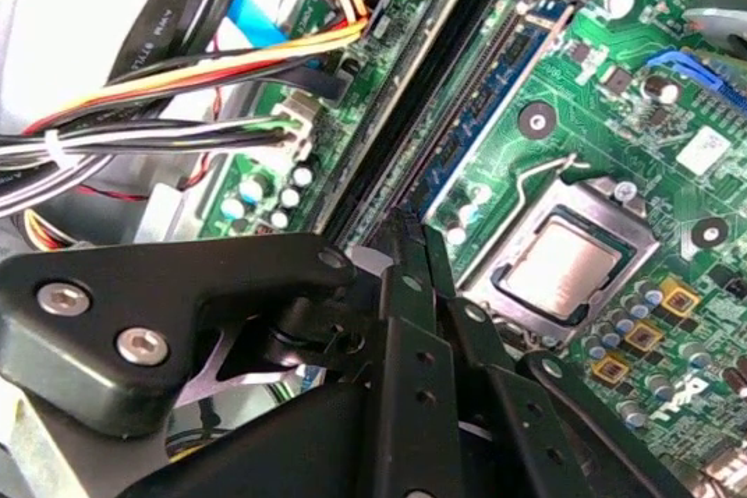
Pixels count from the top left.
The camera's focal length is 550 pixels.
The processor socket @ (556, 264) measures 0.056 m across.
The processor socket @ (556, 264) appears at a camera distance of 0.194 m.
